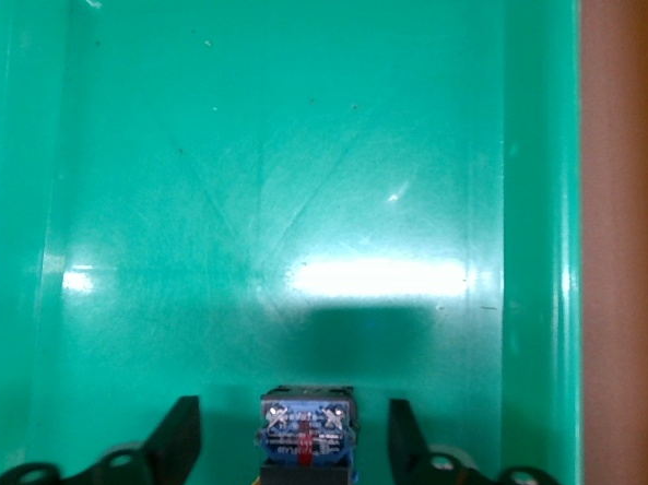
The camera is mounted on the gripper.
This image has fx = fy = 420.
The straight-line distance between the gripper tips and the button at (x=303, y=446) is 0.015 meters.
